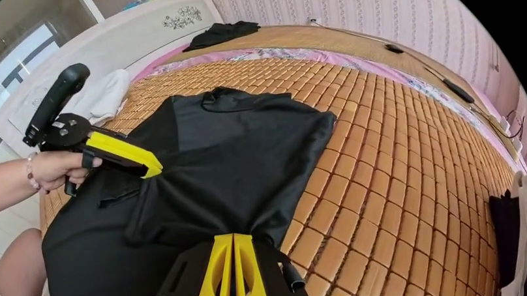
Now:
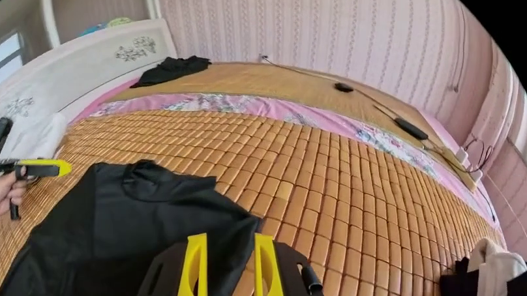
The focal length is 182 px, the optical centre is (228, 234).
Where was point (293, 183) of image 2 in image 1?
[357, 103]
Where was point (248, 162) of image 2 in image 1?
[317, 87]
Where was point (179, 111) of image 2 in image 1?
[241, 60]
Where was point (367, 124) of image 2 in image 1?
[418, 78]
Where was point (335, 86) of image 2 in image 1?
[386, 47]
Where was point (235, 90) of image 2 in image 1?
[292, 45]
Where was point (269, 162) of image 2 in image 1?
[335, 89]
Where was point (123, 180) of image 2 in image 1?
[203, 102]
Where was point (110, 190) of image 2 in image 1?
[190, 110]
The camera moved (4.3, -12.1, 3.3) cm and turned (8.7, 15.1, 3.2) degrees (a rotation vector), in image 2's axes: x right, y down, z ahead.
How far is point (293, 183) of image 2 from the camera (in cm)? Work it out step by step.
In image 1: (357, 103)
Lens distortion: too large to triangulate
Depth by eye: about 27.4 cm
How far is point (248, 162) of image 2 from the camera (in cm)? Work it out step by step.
In image 1: (317, 87)
Lens distortion: too large to triangulate
Depth by eye: about 30.9 cm
